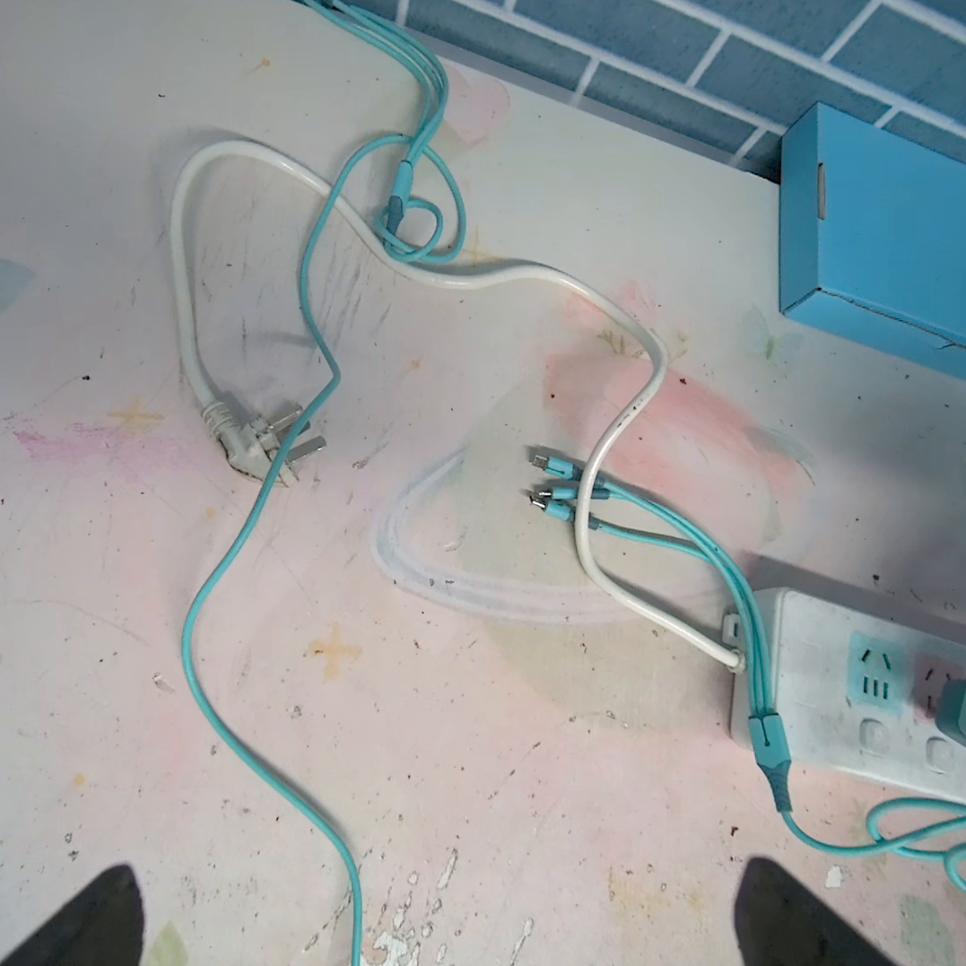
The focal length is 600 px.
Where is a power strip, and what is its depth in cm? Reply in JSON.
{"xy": [861, 671], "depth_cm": 30.4}
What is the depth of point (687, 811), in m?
0.300
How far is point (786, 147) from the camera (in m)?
0.392
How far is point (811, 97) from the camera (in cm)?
36.8
